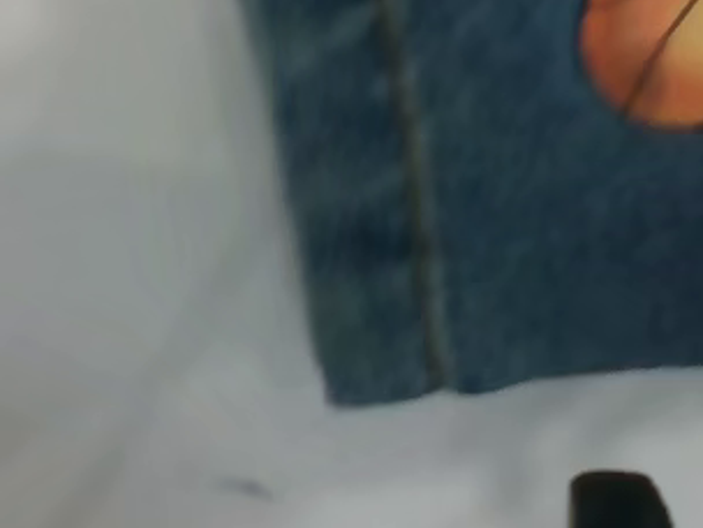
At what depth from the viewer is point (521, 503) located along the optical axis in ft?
0.737

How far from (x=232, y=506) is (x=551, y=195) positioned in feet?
0.221

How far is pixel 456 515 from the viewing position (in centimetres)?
22.3

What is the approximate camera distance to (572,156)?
19.7 centimetres

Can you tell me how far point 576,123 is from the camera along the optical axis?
0.641 feet

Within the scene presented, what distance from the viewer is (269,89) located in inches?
7.45

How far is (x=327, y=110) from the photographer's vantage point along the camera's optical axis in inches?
7.48

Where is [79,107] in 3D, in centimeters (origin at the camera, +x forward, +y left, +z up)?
(19.1, 3.6, 2.1)

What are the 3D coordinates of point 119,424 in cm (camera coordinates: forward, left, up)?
(20.7, 3.3, -2.3)

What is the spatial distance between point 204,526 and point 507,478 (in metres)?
0.048

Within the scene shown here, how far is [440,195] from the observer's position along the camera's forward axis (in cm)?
19.6

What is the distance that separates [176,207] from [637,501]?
0.321 ft

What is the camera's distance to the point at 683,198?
201 mm

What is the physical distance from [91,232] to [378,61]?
0.046m

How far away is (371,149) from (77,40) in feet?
0.134

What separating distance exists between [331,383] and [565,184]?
44mm

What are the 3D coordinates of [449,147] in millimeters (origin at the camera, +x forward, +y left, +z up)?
(194, -13, 16)

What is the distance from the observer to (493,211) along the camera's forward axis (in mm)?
197
